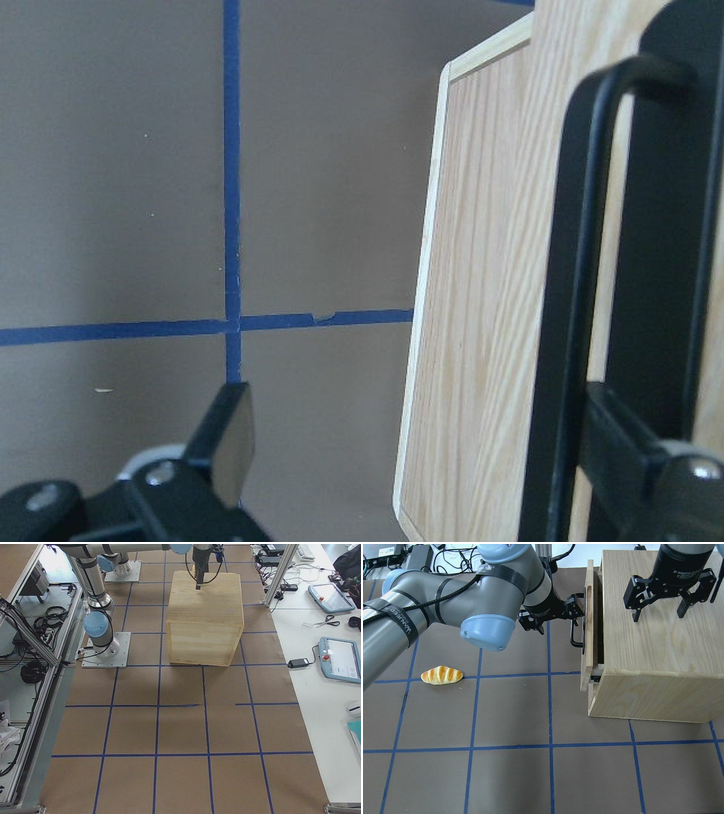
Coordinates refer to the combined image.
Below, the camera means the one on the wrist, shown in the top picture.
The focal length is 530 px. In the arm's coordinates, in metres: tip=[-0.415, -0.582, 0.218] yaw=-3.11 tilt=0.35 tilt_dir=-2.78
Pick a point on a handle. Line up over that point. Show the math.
Handle: pixel (572, 316)
Going straight down, the gripper lands at: (293, 298)
Offset right in the image ≈ 0.029 m
Offset up in the image ≈ 0.029 m (as if seen from straight overhead; perspective puts the point's pixel below the landing spot)
Image right, in the arm's axes = (cos(yaw), sin(yaw)) = (cos(-3.11), sin(-3.11)) = (-1.000, -0.032)
Image up, in the arm's axes = (-sin(yaw), cos(yaw)) = (0.032, -1.000)
Move = offset right · image right + offset up · image up = 0.029 · (-1.000, -0.032) + 0.029 · (0.032, -1.000) = (-0.028, -0.030) m
New position = tip + move = (-0.415, -0.582) + (-0.028, -0.030) = (-0.443, -0.612) m
Distance to move = √((-0.028)² + (-0.030)²) = 0.041 m
Lined up before the move (within 0.02 m)? 0.041 ≥ 0.02, so no
